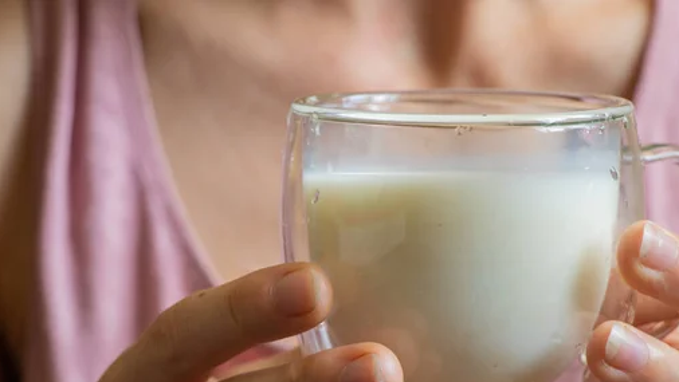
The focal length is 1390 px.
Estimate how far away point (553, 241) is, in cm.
31.8
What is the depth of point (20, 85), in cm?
46.4
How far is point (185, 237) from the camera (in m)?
0.46
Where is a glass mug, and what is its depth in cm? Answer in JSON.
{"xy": [477, 247], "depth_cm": 31.3}
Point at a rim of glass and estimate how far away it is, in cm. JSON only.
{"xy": [401, 118], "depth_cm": 31.1}
